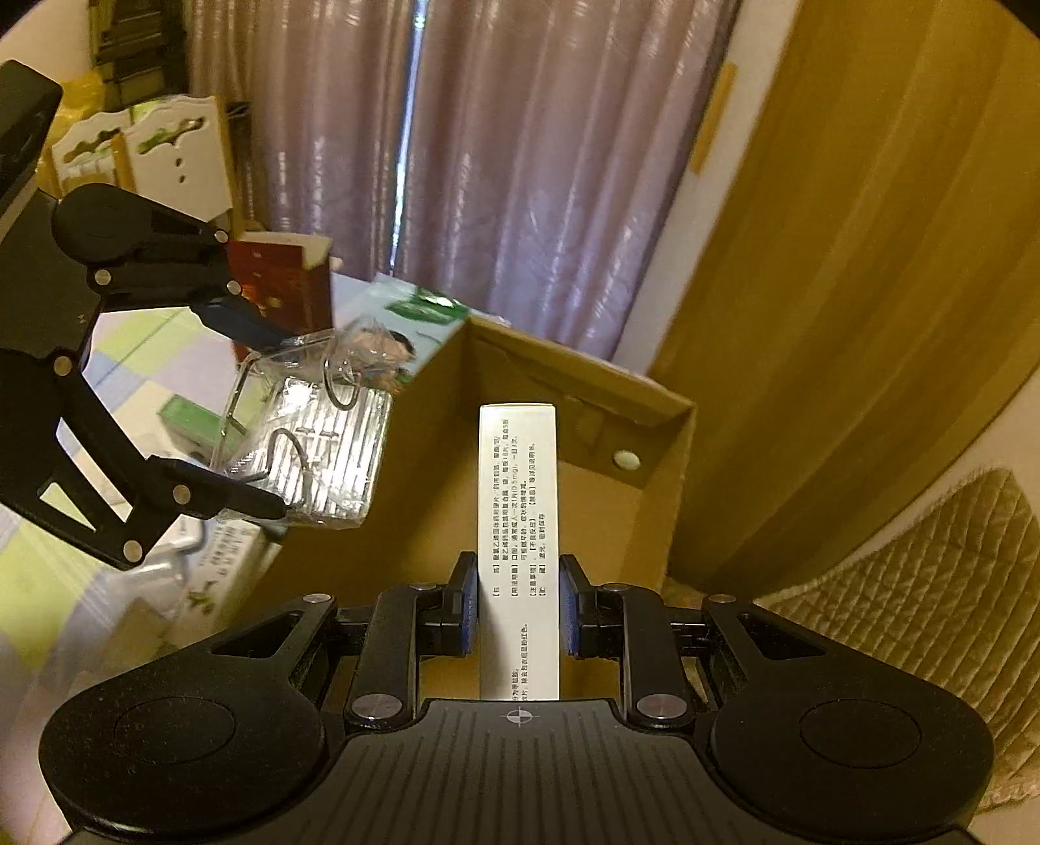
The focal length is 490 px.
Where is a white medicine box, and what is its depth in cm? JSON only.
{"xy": [518, 481], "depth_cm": 13.6}
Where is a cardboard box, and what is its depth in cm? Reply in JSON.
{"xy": [585, 403], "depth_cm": 40.7}
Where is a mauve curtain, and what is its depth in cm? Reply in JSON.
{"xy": [520, 162], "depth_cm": 118.7}
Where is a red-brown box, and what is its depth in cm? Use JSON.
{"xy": [279, 286], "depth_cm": 38.6}
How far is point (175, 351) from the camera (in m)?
0.475
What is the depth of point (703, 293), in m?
0.488
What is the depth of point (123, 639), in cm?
23.3
